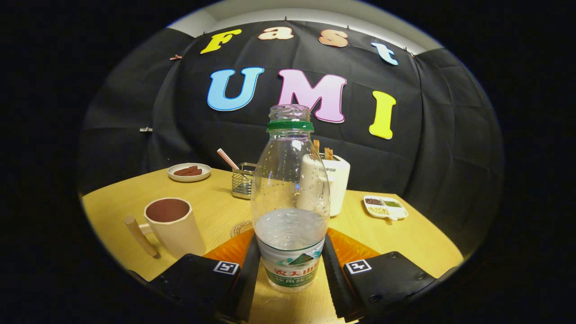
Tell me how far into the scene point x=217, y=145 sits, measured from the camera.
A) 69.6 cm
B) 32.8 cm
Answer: A)
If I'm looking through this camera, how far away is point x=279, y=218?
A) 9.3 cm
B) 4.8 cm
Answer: A)
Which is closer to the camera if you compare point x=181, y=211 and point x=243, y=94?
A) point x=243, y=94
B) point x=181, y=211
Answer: B)
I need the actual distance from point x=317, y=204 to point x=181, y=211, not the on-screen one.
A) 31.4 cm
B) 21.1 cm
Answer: B)
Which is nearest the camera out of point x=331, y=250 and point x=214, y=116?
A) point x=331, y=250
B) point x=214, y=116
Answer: A)
